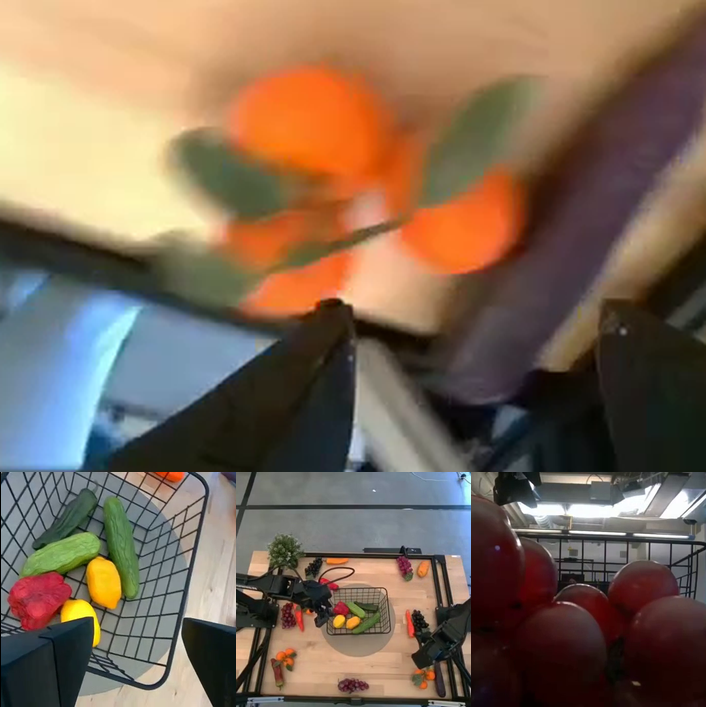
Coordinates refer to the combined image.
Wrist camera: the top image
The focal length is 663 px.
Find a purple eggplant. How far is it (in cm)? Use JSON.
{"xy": [590, 217], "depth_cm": 18.9}
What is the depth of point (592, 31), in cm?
18.2
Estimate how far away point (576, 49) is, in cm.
18.6
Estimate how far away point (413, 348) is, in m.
0.268
